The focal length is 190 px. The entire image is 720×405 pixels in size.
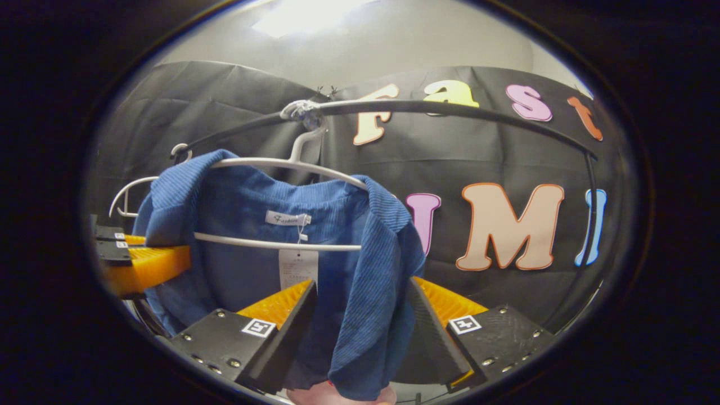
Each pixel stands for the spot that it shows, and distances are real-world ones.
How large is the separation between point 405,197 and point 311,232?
47.1 centimetres

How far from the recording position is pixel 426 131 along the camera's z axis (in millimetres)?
589

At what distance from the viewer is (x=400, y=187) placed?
24.96 inches

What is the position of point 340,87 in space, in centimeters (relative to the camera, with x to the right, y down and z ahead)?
(-15.5, -100.9, 104.2)

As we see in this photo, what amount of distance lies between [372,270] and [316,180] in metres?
0.77

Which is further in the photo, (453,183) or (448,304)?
(453,183)

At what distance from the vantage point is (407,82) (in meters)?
0.67

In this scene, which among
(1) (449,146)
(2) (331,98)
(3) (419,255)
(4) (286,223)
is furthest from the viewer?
(2) (331,98)

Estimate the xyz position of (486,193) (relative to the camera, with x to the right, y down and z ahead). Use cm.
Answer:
(36.3, -4.4, 42.5)

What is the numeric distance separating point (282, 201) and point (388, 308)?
18.6 cm

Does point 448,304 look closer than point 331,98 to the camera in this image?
Yes

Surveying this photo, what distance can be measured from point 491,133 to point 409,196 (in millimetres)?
401

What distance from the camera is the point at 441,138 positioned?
550 millimetres

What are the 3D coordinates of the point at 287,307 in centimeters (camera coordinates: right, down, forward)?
(-4.8, 7.4, 9.1)

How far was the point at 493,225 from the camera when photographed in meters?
0.41

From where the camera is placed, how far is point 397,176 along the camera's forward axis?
64.5cm

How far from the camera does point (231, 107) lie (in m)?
0.52

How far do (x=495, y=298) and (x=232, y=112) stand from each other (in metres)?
1.29

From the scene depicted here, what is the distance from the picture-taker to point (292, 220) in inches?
7.74

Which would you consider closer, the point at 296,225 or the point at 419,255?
the point at 296,225

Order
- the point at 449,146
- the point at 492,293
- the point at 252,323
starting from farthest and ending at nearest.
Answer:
the point at 449,146 > the point at 492,293 > the point at 252,323

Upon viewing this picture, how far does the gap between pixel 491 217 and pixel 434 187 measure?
0.22 metres

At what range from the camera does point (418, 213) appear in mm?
582
